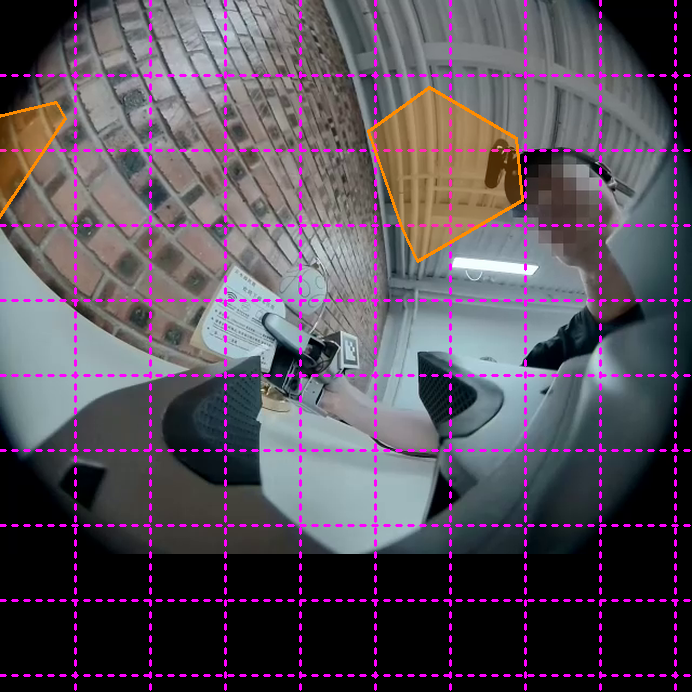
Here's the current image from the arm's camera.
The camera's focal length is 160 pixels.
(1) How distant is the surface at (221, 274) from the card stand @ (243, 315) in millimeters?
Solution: From the card stand @ (243, 315) to the surface at (221, 274) it is 192 mm.
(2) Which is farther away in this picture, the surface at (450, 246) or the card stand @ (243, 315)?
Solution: For the surface at (450, 246) versus the card stand @ (243, 315), the deeper object is the surface at (450, 246).
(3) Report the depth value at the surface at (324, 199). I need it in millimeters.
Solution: Judging by eye, the surface at (324, 199) is 671 mm from the camera.
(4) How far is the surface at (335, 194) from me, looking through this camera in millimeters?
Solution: Relative to the camera, the surface at (335, 194) sits at a depth of 753 mm.
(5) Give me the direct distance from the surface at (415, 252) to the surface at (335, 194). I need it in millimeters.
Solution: Measured point to point, the surface at (415, 252) and the surface at (335, 194) are 1732 mm apart.
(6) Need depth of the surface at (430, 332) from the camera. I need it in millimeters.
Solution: From where the picture was taken, the surface at (430, 332) is about 2542 mm away.
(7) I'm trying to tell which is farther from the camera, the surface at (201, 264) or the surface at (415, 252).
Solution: Given the surface at (201, 264) and the surface at (415, 252), the farther one from the lens is the surface at (415, 252).
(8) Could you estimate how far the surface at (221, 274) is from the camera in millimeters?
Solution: Relative to the camera, the surface at (221, 274) sits at a depth of 322 mm.
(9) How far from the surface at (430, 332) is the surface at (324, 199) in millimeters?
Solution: The distance separating the surface at (324, 199) and the surface at (430, 332) is roughly 2842 mm.
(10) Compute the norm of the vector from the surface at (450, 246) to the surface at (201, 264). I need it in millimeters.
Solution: Measured in 3D, the distance from the surface at (450, 246) to the surface at (201, 264) is 2846 mm.
